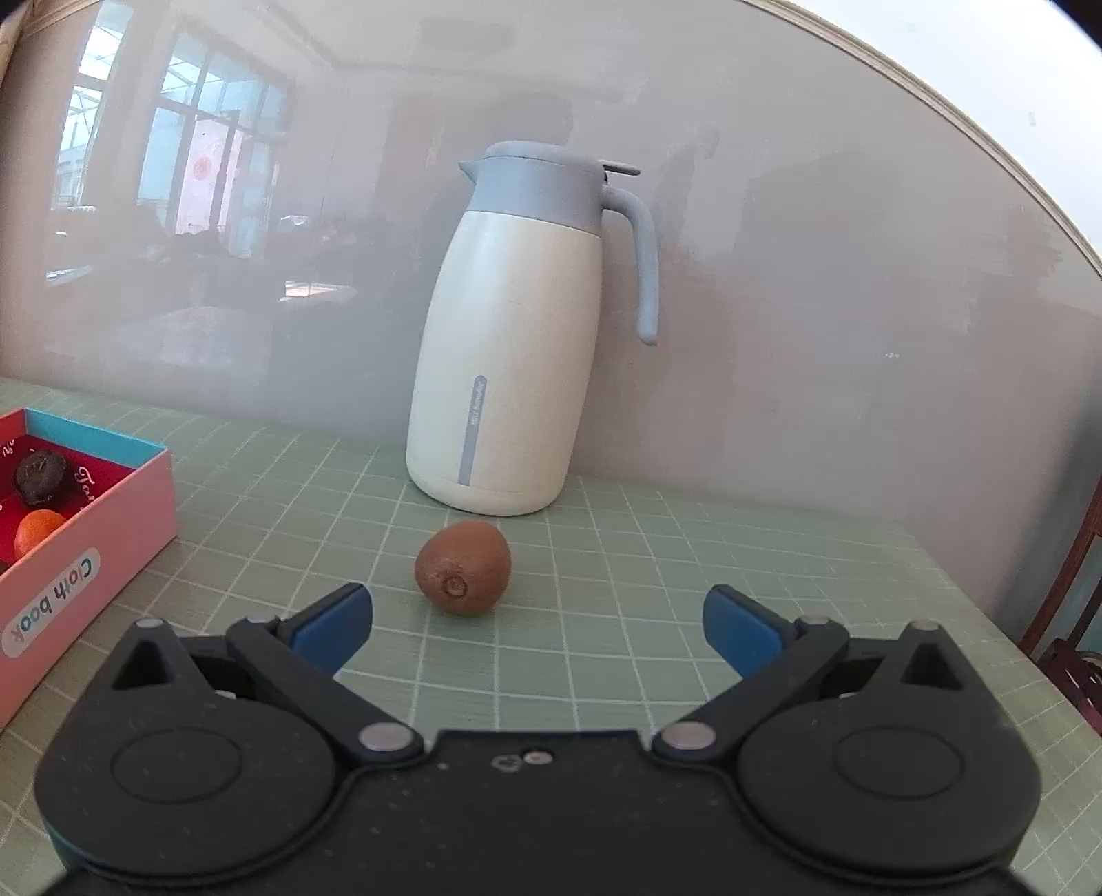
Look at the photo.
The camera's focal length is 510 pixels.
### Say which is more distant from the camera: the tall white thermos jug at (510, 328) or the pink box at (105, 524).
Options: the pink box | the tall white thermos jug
the tall white thermos jug

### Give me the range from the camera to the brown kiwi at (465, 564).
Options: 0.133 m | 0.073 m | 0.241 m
0.241 m

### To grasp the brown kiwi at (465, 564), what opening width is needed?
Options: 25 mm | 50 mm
50 mm

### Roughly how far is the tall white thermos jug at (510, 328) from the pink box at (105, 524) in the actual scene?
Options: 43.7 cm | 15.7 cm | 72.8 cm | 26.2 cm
26.2 cm

